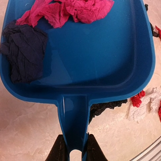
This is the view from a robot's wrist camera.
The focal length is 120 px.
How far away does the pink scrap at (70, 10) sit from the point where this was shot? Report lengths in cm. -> 7.7 centimetres
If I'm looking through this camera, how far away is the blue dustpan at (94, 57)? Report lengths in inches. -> 3.6 inches
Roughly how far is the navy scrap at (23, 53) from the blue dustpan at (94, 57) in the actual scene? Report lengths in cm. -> 5.2 centimetres
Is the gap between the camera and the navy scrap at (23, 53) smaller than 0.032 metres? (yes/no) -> No
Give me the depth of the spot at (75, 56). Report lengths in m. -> 0.092 metres
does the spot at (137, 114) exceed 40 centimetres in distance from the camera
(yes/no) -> No
